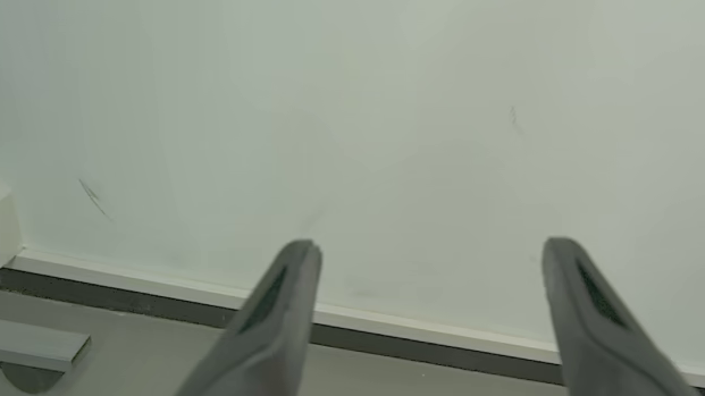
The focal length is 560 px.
distance from camera to the spot at pixel (126, 134): 66.7 centimetres.
the spot at pixel (659, 280) z-depth: 65.6 centimetres.
lens-to-spot at pixel (280, 125) distance: 63.2 centimetres.
